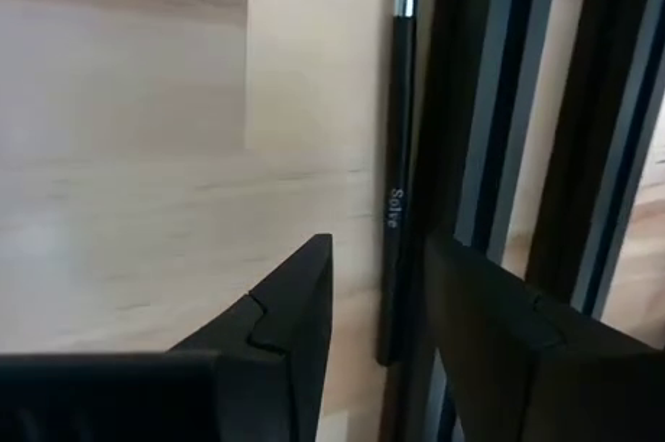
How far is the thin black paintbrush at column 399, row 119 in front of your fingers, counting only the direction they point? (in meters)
0.025 m

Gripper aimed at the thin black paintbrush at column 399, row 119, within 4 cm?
yes

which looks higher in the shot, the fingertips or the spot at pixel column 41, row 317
the fingertips

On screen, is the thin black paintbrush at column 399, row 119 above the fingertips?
yes

